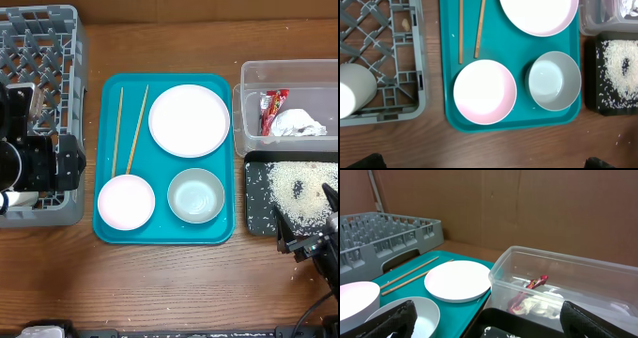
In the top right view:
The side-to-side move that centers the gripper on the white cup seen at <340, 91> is 189 millimeters left.
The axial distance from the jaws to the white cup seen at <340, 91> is 172 millimeters.
